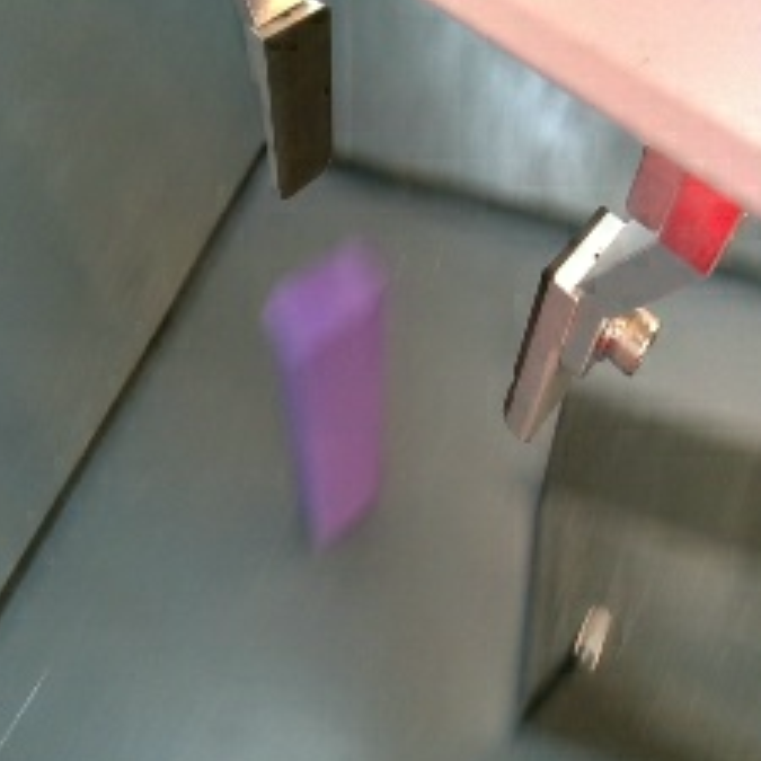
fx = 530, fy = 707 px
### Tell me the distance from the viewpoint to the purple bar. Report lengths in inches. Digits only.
6.3

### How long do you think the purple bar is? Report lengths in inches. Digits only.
4.0

